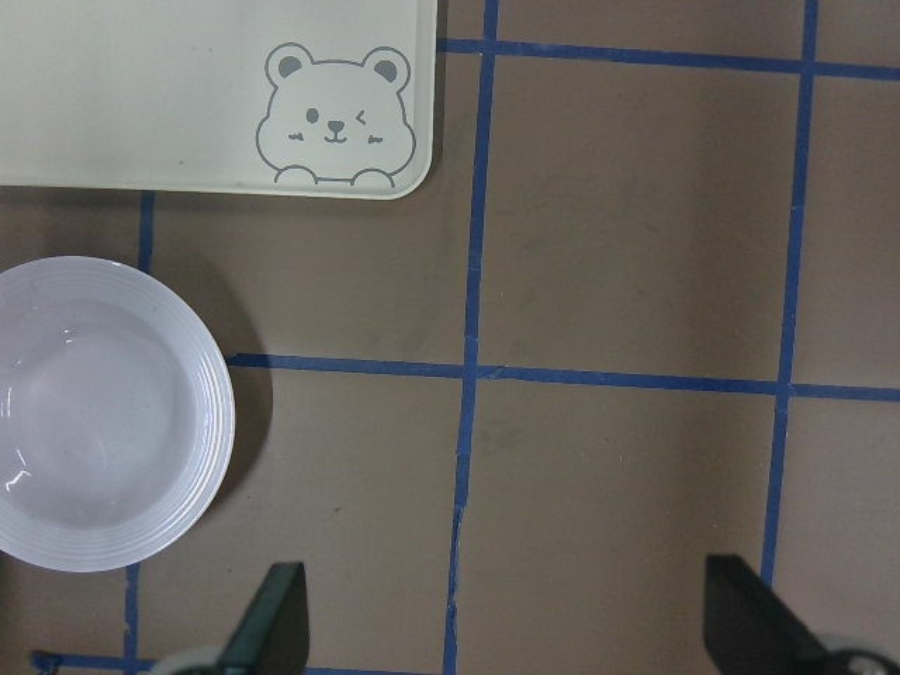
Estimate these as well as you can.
Prompt: Find the depth of the plate at (117, 400). I need it in centimetres.
Response: 48.3 centimeters

Prompt: Give me the side offset to the plate at (117, 400), measured from the fingertips. I need it in centimetres.
Response: Left by 26.1 centimeters

